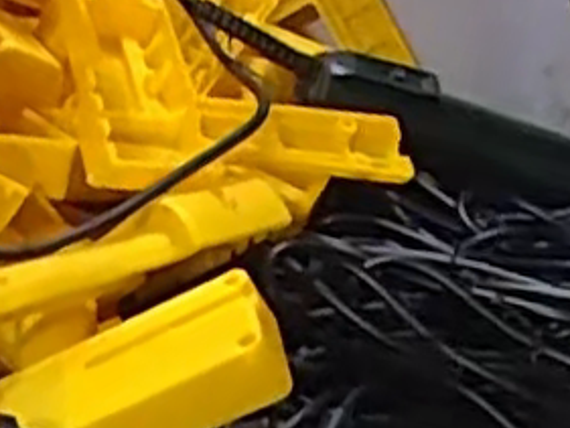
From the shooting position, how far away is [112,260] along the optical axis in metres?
0.462

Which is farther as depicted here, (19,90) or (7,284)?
(19,90)

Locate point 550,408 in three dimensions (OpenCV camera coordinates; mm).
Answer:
(101, 74, 479)

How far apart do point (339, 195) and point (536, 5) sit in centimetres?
34.7

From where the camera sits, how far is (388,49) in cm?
69.1

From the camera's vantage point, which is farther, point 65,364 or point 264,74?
point 264,74

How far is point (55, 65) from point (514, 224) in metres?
0.225

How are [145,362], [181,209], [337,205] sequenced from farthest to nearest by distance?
[337,205] > [181,209] > [145,362]

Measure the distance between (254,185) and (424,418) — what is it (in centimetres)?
11.1

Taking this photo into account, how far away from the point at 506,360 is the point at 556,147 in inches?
7.05

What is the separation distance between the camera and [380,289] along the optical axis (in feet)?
1.655

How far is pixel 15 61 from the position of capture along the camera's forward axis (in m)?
0.564

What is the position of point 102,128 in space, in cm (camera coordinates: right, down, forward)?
(-7.3, -3.4, 49.6)

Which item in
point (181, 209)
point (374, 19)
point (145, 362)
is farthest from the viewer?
point (374, 19)

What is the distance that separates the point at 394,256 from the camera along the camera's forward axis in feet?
1.713

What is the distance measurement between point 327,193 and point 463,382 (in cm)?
11.3

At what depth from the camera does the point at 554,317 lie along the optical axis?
501mm

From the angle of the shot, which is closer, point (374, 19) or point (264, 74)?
point (264, 74)

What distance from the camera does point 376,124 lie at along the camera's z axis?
1.845ft

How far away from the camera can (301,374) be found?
47.6cm

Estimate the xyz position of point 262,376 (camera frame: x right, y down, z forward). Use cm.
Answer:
(-0.7, 5.2, 40.4)

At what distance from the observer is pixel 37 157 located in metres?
0.503
